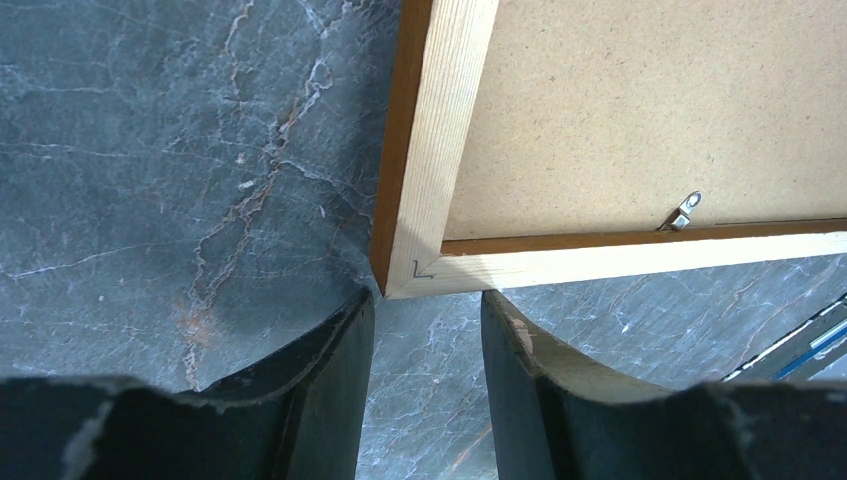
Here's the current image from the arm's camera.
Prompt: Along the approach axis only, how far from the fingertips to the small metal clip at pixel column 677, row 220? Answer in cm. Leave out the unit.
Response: 3.0

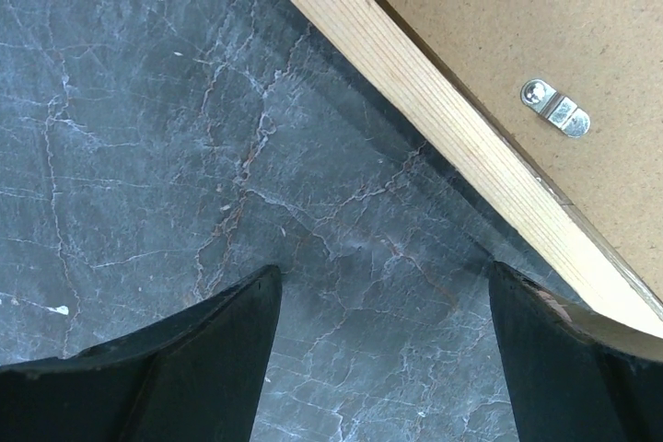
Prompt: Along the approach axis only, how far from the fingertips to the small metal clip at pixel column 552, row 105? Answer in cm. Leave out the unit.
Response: 1.8

